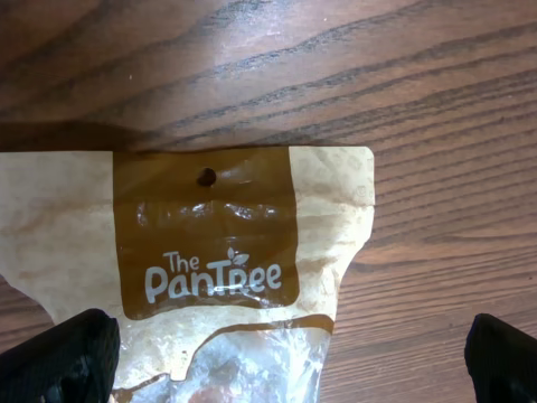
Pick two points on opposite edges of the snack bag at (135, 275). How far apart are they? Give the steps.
Actual size ≈ 13.8 cm
Edges: (3, 277), (343, 273)
Size in the image = √((343 - 3)² + (277 - 273)²) = 340 px
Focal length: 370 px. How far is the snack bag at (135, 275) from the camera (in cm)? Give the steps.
Depth = focal length × actual size / size in the image = 370 × 13.8 / 340 = 15.0 cm
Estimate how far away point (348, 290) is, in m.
0.204
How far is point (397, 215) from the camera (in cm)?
19.0
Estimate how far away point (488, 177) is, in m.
0.193
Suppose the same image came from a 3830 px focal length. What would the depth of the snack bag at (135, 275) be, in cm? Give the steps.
Depth = focal length × actual size / size in the image = 3830 × 13.8 / 340 = 155.5 cm
